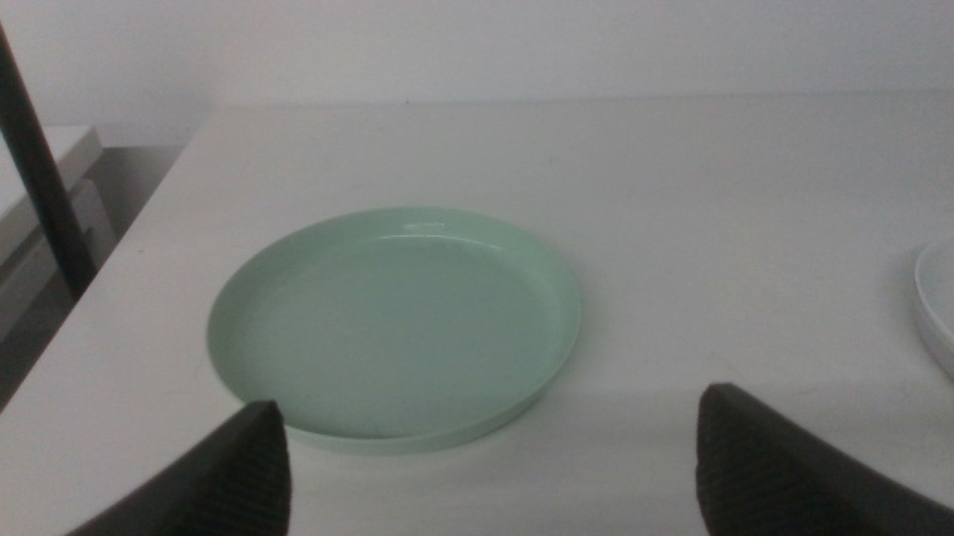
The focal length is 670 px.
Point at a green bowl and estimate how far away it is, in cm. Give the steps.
Location: (395, 328)
Edges: (206, 330), (579, 330)
Size in the image = 579 − 206 = 373 px
Real size ≈ 17.6 cm
Depth = focal length × real size ÷ size in the image = 670 × 17.6 ÷ 373 = 31.6 cm
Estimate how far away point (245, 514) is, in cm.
9.8
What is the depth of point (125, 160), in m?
0.621
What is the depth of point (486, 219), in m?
0.396
